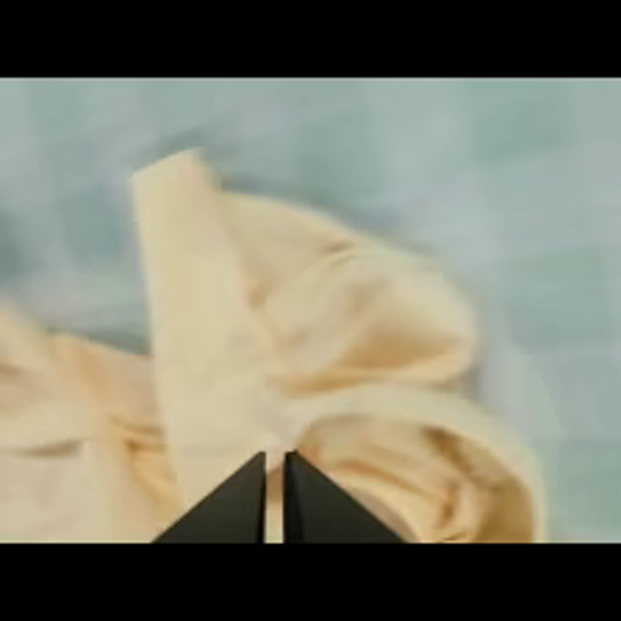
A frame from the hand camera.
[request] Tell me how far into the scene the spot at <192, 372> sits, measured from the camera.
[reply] around 34.5 centimeters
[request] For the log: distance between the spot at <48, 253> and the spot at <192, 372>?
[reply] around 13.2 centimeters
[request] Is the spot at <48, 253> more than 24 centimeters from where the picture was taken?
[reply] yes
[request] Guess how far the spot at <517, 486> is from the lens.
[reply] around 29.6 centimeters
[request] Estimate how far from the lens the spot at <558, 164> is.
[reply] around 27.4 centimeters
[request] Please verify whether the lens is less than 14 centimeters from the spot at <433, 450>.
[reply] no
